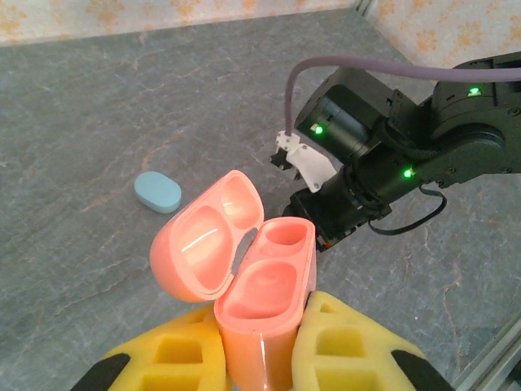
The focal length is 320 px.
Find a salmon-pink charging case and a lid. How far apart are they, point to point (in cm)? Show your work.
Salmon-pink charging case: pixel (264, 276), depth ≈ 8.8 cm
Lid: pixel (198, 243), depth ≈ 8.2 cm
Difference across the image ≈ 2.0 cm
Depth difference = 8.8 - 8.2 = 0.6 cm
Total distance = sqrt(difference across the image^2 + depth difference^2) = sqrt(2.0^2 + 0.6^2) = 2.1 cm
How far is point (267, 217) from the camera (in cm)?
43.5
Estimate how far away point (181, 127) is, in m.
0.480
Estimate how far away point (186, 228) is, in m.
0.079
